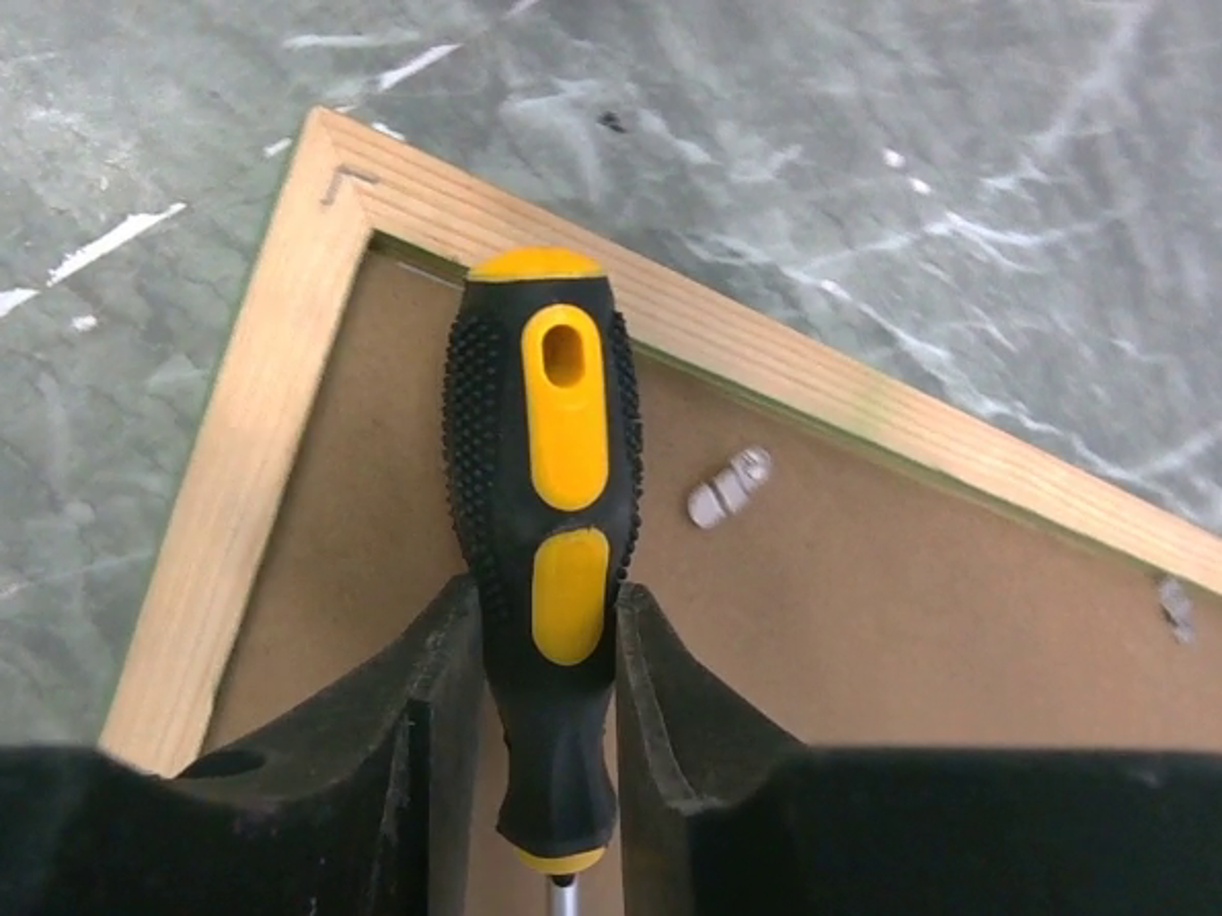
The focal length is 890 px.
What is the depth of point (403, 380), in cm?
15.8
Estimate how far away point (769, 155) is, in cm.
19.7
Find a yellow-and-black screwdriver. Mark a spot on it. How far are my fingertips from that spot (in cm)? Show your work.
Where the fingertips would meet: at (550, 601), depth: about 14.9 cm
Yellow-and-black screwdriver: at (541, 409), depth: about 12.5 cm
Forward = object depth - fingertip depth = 12.5 - 14.9 = -2.4 cm
Right of the fingertips: about 0.0 cm
Down from the fingertips: about -3.0 cm
Total distance = sqrt(forward^2 + right^2 + down^2) = sqrt((-2.4)^2 + 0.0^2 + (-3.0)^2) = 3.8 cm
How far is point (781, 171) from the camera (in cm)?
19.9
